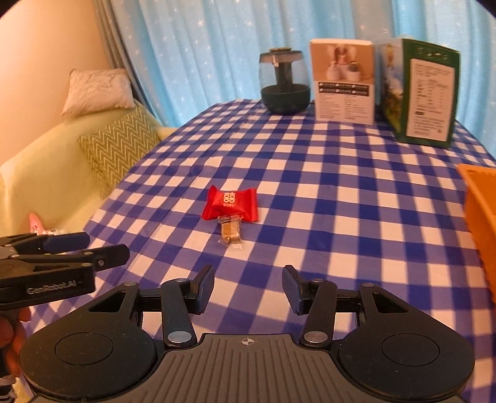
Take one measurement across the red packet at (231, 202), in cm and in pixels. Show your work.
Real span ~ 6.1 cm
Edges: (206, 202), (257, 204)
Apparent span = sqrt((257 - 206)**2 + (204 - 202)**2) = 51 px
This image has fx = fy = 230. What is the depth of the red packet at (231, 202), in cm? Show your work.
Depth = focal length * real span / apparent span = 230 * 6.1 / 51 = 27.5 cm
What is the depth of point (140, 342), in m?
0.051
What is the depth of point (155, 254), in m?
0.265
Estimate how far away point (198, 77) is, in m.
0.939
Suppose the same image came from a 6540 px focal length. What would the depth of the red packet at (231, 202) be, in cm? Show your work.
Depth = focal length * real span / apparent span = 6540 * 6.1 / 51 = 782.2 cm
